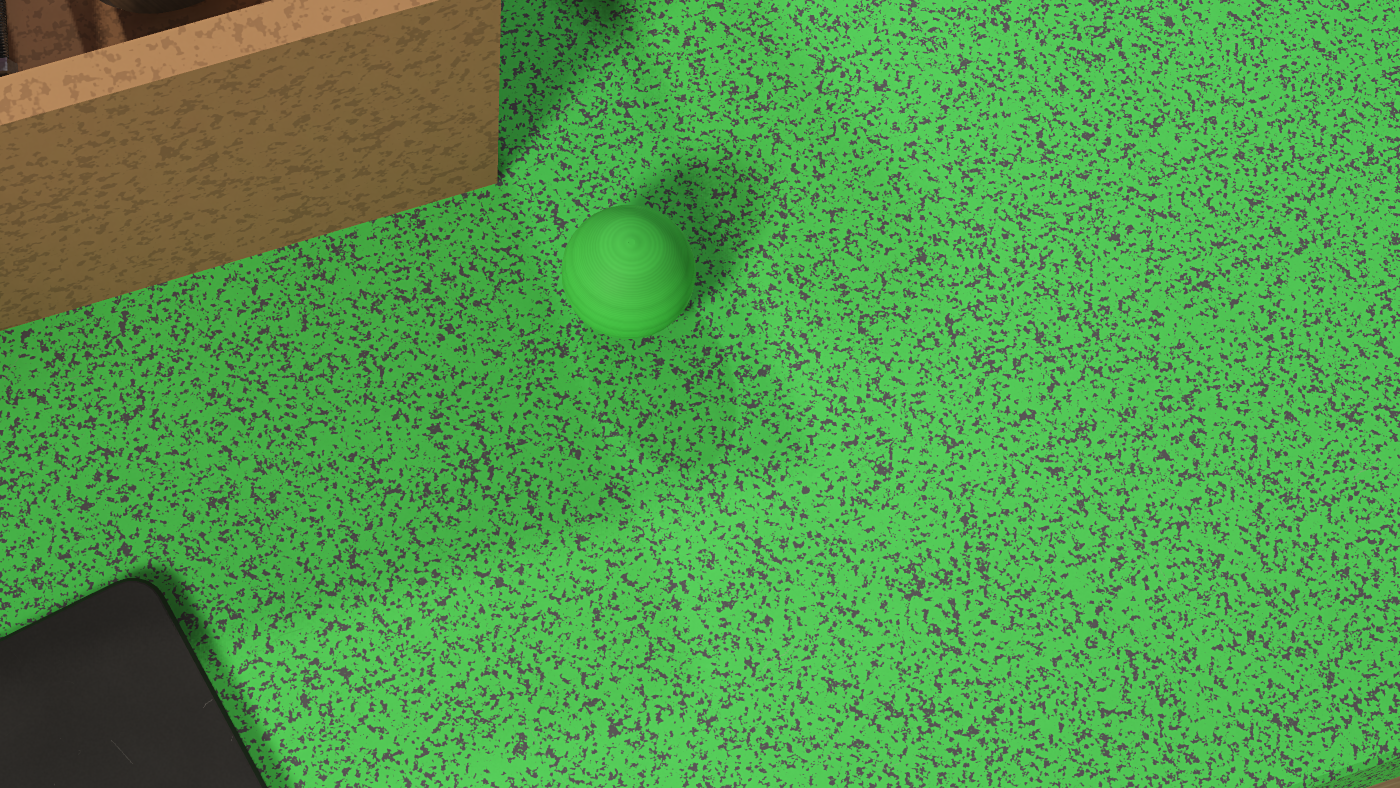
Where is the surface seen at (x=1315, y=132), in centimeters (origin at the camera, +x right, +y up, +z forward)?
(19.3, 8.2, 105.3)

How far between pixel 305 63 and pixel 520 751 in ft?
0.667

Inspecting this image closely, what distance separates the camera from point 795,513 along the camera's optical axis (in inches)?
38.97

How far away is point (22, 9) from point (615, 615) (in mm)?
267

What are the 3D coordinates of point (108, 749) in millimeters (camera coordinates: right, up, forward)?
(-165, -99, 939)

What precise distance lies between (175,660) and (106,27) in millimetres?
210

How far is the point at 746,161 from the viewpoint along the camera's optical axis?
3.397 feet

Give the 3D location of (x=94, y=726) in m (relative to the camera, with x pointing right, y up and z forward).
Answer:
(-0.170, -0.093, 0.942)

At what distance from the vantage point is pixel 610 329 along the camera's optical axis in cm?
98.7

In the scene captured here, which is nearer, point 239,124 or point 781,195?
point 239,124

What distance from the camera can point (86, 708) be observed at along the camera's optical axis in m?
0.944

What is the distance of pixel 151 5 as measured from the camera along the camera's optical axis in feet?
3.373

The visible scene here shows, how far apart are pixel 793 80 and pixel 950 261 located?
0.254 ft

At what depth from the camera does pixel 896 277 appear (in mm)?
1023

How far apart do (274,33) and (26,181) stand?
0.082m

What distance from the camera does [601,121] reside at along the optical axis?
1038 millimetres

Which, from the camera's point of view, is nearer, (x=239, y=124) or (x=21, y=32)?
(x=239, y=124)

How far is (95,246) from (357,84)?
95 mm

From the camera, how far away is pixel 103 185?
940 mm

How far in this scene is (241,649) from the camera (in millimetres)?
962
